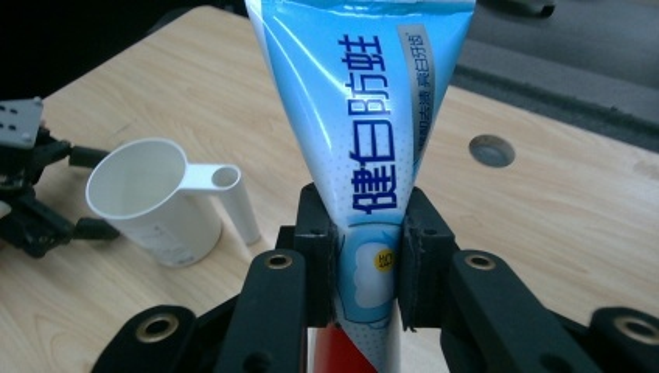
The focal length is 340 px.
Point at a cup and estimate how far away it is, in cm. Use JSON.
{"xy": [149, 190], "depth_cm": 29.5}
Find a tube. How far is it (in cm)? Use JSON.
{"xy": [359, 56], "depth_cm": 7.9}
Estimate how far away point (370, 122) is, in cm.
7.8
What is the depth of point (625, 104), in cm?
124.7
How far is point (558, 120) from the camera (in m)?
1.217
